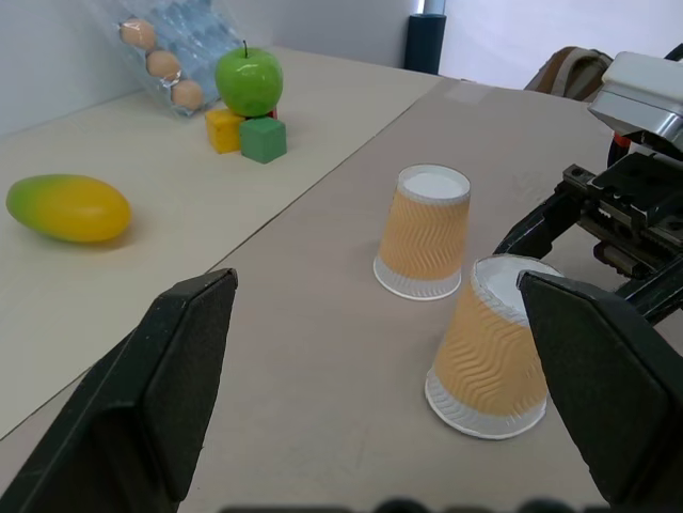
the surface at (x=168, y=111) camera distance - 0.62 m
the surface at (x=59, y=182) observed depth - 0.36 m
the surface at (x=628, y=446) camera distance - 0.07 m
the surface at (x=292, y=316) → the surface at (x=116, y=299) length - 0.14 m
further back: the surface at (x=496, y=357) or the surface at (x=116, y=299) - the surface at (x=116, y=299)
